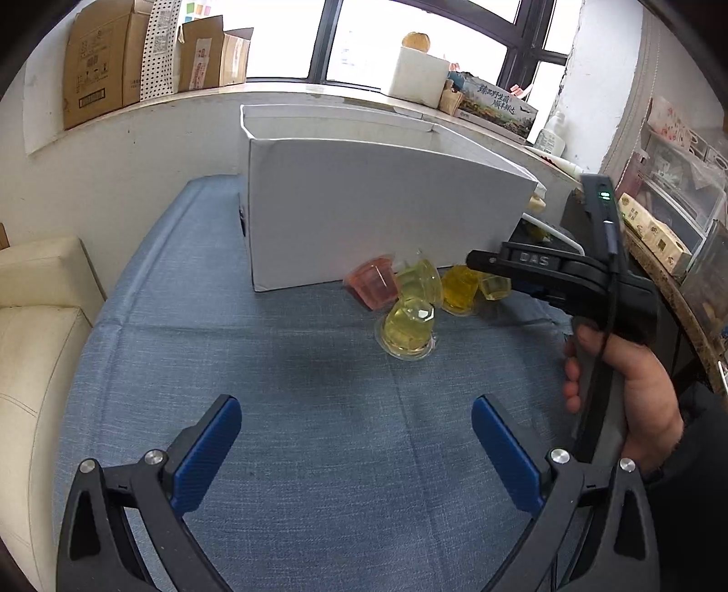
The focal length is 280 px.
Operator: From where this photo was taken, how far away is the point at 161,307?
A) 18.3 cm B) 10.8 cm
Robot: A
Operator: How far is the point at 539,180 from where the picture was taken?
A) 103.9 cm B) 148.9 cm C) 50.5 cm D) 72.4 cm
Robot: C
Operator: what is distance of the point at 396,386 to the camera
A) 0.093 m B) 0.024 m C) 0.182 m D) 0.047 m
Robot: C
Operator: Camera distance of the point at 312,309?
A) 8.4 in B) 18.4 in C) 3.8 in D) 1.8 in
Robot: A
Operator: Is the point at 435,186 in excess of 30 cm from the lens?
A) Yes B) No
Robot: B
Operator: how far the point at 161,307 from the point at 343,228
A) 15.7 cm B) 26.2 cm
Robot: A
